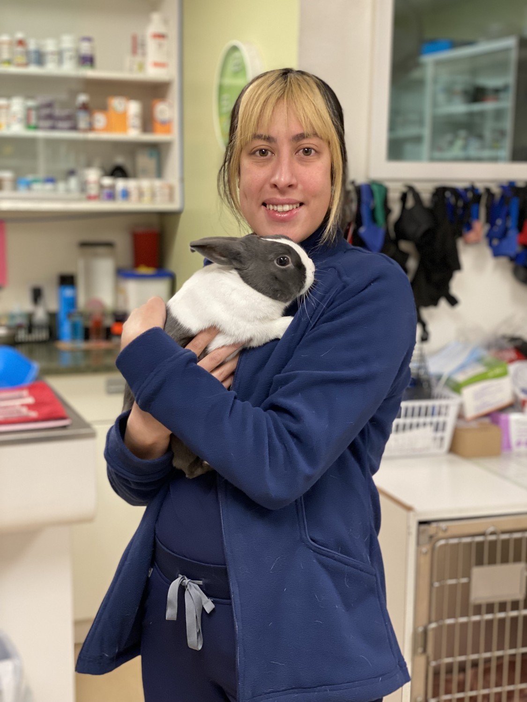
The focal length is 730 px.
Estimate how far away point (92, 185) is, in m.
2.969
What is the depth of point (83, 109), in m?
2.902
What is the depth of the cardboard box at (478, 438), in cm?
212.1
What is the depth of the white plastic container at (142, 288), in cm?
301.2
